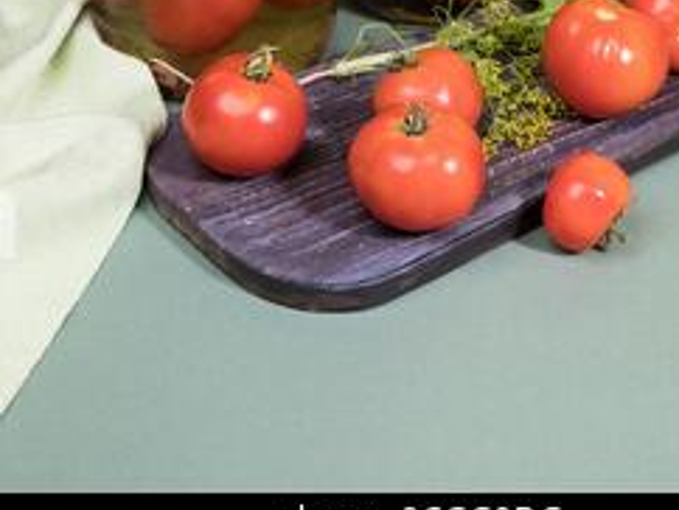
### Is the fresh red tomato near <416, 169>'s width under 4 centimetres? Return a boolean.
false

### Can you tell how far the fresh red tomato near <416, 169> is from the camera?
roughly 158.3 centimetres

